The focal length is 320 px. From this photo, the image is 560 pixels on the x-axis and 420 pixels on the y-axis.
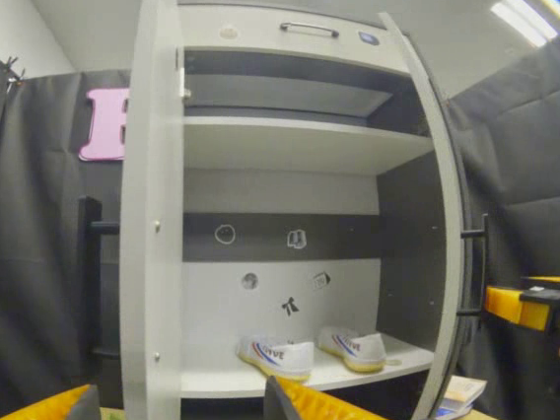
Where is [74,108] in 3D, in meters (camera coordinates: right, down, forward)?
(-0.811, -0.506, 1.045)

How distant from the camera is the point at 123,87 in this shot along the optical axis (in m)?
1.159

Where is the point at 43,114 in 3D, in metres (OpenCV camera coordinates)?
(-0.931, -0.483, 0.981)

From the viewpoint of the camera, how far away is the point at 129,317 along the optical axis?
0.157 metres

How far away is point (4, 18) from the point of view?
1.176 meters

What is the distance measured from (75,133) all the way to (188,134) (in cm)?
86.1

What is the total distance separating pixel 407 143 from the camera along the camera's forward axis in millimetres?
574

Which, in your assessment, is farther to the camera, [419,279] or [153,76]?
[419,279]

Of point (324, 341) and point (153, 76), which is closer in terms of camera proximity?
point (153, 76)

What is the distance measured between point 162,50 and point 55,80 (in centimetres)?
129.6

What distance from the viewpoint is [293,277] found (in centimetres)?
72.9

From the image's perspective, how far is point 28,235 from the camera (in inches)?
32.46

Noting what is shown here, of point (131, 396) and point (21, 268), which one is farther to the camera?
point (21, 268)

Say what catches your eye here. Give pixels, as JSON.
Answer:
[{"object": "book", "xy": [458, 393]}]

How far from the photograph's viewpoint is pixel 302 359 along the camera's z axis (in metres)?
0.492

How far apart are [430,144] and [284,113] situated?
1.278ft

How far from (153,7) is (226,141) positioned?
1.129 feet

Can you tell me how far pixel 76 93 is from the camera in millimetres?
1060
